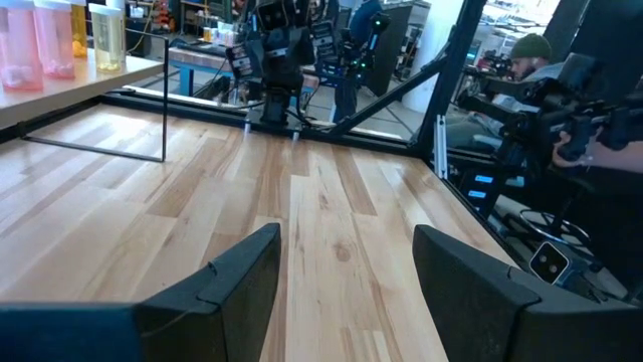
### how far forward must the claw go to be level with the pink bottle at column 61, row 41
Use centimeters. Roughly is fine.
Approx. 20 centimeters

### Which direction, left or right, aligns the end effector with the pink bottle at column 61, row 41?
Left

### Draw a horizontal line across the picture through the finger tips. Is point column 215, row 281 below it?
Yes

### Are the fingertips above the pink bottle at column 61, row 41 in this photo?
No

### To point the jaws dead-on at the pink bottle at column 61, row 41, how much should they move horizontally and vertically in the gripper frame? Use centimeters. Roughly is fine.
23 centimeters to the left, then 8 centimeters up

